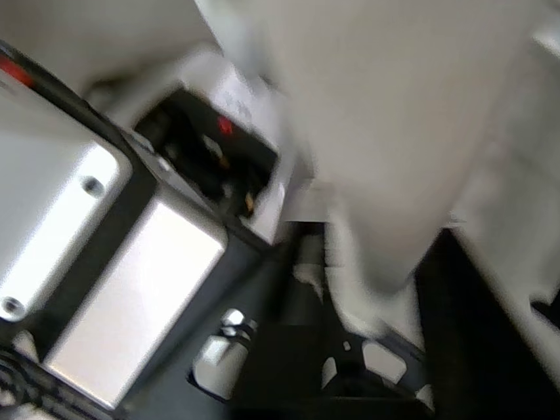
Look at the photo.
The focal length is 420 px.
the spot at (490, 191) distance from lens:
105 cm.
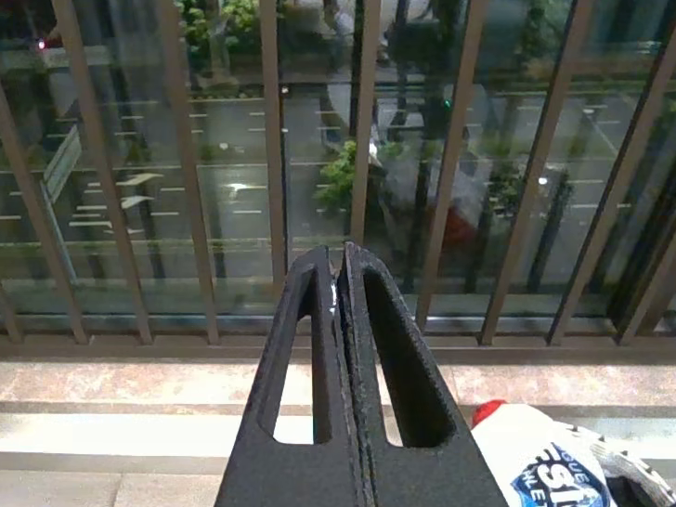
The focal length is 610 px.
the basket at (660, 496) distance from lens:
86 cm.
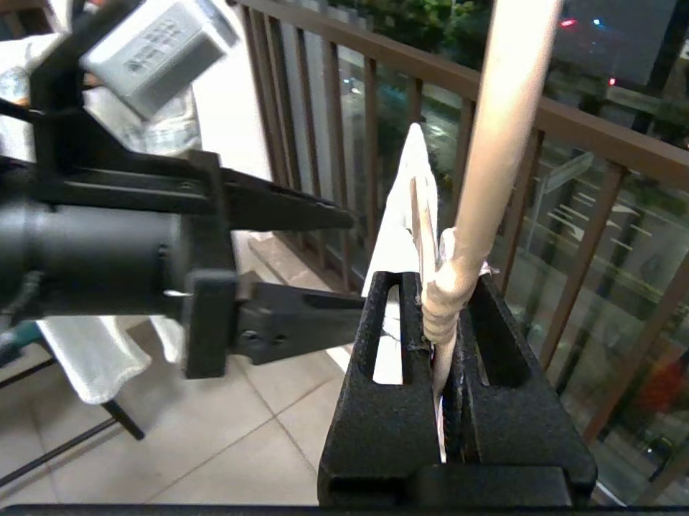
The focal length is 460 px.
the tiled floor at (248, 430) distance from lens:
144 cm.
